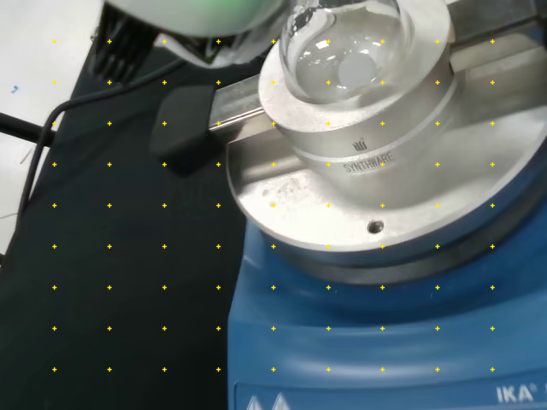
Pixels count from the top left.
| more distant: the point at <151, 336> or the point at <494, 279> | The point at <151, 336> |
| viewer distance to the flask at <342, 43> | 202 millimetres |
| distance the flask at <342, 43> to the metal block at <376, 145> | 44 millimetres |
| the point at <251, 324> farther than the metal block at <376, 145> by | 37 millimetres |
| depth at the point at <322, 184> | 210 millimetres |
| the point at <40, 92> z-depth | 2591 millimetres |
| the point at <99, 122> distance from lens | 516 millimetres |
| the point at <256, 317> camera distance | 228 millimetres |
